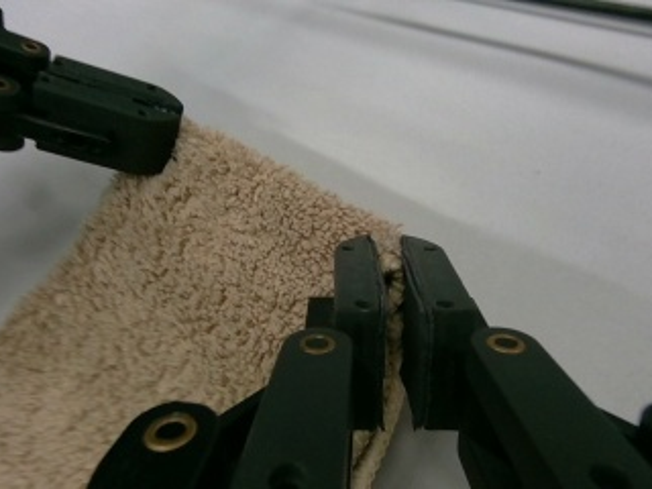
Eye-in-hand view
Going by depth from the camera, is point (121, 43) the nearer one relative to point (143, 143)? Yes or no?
No.
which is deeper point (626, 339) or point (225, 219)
Point (225, 219).
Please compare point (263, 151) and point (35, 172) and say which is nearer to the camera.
Point (263, 151).
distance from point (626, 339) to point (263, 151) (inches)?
5.4 inches.
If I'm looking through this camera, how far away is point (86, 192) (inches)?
8.0 inches.
